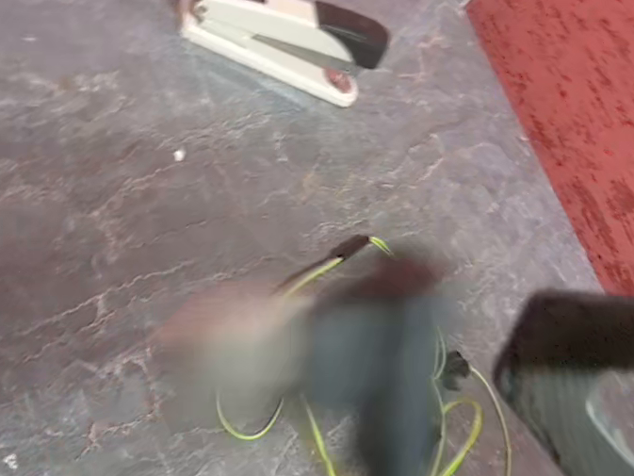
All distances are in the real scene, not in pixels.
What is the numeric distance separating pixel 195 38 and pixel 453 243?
0.25 meters

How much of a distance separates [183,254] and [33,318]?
0.281 feet

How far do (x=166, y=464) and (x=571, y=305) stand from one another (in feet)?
0.80

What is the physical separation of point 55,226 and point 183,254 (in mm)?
67

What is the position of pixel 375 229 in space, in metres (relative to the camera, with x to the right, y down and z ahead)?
(0.043, -0.006, 0.459)

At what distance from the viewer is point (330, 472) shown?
1.123 ft

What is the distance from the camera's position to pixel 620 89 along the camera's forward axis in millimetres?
696

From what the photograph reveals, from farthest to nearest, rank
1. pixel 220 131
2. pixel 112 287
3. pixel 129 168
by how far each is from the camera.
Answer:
pixel 220 131
pixel 129 168
pixel 112 287

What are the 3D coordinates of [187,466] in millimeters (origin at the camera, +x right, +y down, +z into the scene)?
(-59, 99, 298)

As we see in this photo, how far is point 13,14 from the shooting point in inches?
13.89

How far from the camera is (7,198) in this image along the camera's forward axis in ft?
1.00

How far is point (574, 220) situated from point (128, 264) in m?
0.58

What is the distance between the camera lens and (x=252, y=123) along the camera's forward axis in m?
0.43

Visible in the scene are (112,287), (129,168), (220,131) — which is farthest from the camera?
(220,131)

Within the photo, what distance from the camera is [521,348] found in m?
0.09

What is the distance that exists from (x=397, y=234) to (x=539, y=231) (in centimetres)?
21.0

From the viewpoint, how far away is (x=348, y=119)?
0.50 m

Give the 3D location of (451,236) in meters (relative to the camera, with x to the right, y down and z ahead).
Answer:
(0.111, -0.002, 0.515)

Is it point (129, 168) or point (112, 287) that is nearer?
point (112, 287)

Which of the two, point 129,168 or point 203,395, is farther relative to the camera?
point 129,168

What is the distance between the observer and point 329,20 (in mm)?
446

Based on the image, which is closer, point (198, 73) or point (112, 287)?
point (112, 287)

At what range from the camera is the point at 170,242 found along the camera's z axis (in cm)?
34.8
